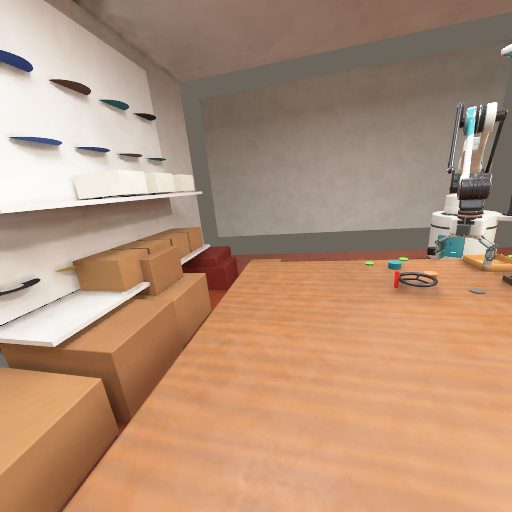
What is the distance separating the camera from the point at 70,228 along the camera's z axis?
1837 mm

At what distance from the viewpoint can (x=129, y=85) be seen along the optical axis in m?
2.493

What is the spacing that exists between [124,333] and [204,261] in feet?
5.619

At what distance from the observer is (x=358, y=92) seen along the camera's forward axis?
5.068 m

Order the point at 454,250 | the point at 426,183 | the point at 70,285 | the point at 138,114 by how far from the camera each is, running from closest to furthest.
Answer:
the point at 454,250
the point at 70,285
the point at 138,114
the point at 426,183

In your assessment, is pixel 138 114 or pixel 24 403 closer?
pixel 24 403

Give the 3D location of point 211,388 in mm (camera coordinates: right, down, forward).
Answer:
(-103, 308, 541)

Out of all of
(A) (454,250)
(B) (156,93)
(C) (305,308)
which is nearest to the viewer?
(C) (305,308)

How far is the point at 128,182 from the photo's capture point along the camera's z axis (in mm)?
1831

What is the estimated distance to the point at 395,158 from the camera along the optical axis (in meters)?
5.280

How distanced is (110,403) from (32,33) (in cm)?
251.5

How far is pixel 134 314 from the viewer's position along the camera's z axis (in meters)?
1.601

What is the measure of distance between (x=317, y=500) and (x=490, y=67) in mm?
7318

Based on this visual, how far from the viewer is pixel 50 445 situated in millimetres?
972

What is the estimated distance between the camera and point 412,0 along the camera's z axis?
2.421 meters

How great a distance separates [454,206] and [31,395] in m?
2.407

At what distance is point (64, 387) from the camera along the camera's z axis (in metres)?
1.175

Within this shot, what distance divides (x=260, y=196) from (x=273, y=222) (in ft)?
2.521

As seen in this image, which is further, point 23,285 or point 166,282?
point 166,282

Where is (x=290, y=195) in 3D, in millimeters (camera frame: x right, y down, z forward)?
(889, -1558, 5992)

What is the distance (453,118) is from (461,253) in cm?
546.3

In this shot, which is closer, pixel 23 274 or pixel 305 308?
pixel 305 308

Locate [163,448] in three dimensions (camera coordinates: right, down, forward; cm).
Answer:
(-16.8, 34.9, 42.1)
